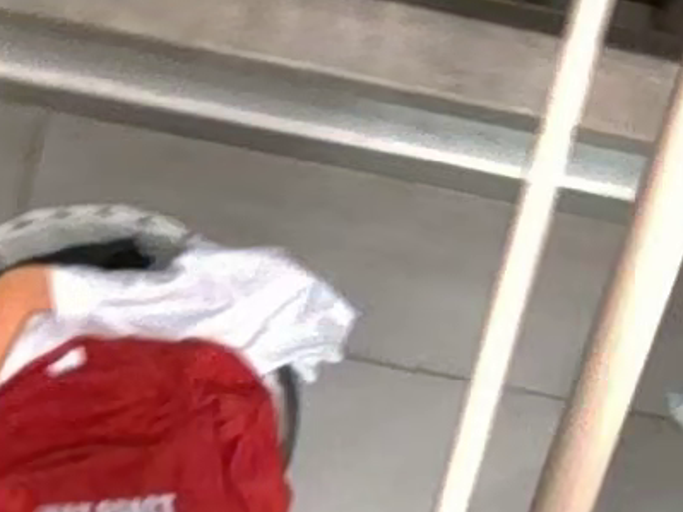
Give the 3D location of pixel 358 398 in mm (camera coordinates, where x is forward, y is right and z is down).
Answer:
(1312, 21, 170)

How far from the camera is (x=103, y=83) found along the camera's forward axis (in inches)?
51.50

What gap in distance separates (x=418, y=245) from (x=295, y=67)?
321mm

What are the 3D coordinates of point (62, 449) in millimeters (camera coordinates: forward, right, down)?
(925, -235, 164)

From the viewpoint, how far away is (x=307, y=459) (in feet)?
4.211

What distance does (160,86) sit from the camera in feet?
4.282

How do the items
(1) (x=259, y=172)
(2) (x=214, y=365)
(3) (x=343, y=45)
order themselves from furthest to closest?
(1) (x=259, y=172)
(3) (x=343, y=45)
(2) (x=214, y=365)

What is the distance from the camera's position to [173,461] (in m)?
0.906

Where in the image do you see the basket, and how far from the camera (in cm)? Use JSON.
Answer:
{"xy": [35, 235], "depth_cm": 101.1}

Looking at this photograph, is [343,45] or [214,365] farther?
[343,45]

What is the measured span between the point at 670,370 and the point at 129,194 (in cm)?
68.0

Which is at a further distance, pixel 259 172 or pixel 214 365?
pixel 259 172

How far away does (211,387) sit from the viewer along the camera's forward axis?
90.9 cm

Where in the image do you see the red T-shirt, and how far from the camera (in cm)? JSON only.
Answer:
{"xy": [117, 463], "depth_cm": 91.5}

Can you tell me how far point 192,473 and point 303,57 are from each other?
45.0cm

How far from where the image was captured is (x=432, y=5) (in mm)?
1149

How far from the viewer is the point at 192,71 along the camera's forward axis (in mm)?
1272

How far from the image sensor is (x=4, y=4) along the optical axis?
113.1 centimetres

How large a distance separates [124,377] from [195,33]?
0.383m
